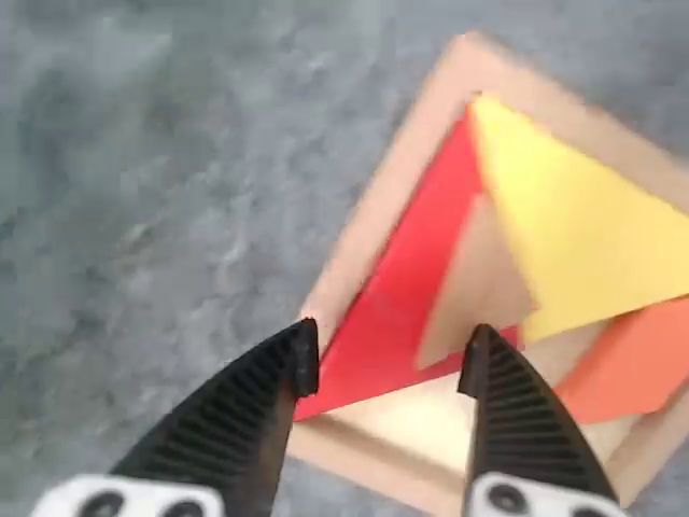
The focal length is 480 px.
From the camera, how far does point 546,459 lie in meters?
0.083

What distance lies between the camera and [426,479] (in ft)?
0.493

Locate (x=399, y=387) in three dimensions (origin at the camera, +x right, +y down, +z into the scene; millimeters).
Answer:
(13, 36, 137)

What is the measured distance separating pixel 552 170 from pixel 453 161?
0.082 feet

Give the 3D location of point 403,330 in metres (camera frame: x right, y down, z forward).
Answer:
(0.013, 0.019, 0.132)

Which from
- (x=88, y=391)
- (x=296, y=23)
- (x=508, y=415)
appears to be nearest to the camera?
(x=508, y=415)

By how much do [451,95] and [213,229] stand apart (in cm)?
7.1

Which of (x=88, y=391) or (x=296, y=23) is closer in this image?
(x=296, y=23)

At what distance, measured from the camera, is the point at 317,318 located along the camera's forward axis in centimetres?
13.3

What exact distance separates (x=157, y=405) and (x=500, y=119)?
126mm

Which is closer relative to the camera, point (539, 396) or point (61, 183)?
point (539, 396)

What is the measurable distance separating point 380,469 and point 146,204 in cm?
10.2

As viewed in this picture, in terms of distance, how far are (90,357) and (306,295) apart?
66 mm

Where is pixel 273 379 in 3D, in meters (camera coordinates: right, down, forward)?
(-0.017, 0.026, 0.104)

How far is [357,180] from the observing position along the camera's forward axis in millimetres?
130

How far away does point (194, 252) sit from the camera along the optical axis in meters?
0.135

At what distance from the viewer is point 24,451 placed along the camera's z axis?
150 millimetres

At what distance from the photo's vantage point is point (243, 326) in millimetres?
141

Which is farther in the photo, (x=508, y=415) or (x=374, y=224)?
(x=374, y=224)

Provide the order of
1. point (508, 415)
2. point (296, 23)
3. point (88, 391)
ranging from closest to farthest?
1. point (508, 415)
2. point (296, 23)
3. point (88, 391)

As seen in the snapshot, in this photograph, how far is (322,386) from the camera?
0.444ft

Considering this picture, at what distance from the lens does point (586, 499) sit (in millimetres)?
75

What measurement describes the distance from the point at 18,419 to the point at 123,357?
0.040m
